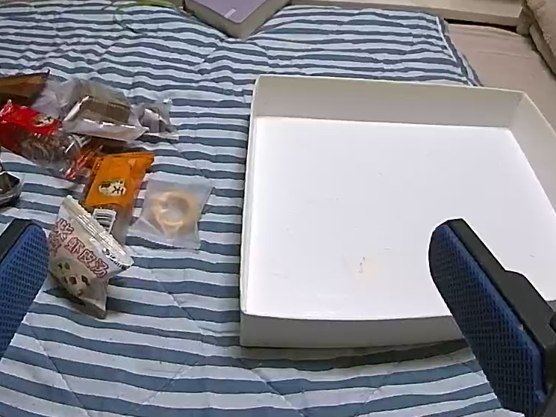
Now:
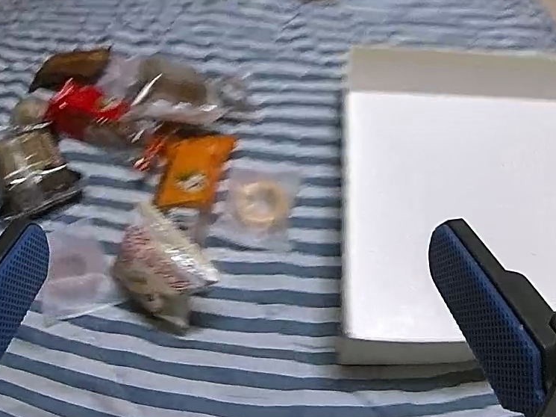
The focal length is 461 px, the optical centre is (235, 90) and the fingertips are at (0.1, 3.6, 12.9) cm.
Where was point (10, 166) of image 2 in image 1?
out of view
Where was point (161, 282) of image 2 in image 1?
[83, 267]
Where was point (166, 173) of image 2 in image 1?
[91, 181]
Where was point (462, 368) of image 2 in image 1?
[359, 353]
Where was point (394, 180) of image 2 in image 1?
[293, 192]
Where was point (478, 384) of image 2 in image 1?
[371, 367]
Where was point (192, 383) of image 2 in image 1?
[110, 357]
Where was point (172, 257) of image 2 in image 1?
[93, 244]
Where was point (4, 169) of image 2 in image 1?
out of view
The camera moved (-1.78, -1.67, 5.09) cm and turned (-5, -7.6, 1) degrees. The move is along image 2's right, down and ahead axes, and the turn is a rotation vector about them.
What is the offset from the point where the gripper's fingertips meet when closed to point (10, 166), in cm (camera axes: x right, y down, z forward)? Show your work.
Same point in image 1: out of view, so can't triangulate
Estimated depth ≈ 31.0 cm
Right of the camera ≈ -16.7 cm
Down from the camera ≈ 5.6 cm
Offset = (right, down, depth) - fingertips = (-16.7, 5.6, 31.0) - (0.1, 3.6, 12.9) = (-16.8, 2.0, 18.1) cm
Between the fingers? no
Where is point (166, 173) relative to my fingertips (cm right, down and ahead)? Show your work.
Same point in image 1: (91, 181)
Lens distortion: too large to triangulate
Estimated depth ≈ 32.7 cm
Right of the camera = (x - centre x) · depth / focal length = (166 - 235) · 32.7 / 461 = -4.9 cm
Down from the camera = (y - centre y) · depth / focal length = (173 - 90) · 32.7 / 461 = 5.9 cm
Offset = (right, down, depth) - fingertips = (-4.9, 5.9, 32.7) - (0.1, 3.6, 12.9) = (-5.0, 2.3, 19.8) cm
Between the fingers? no
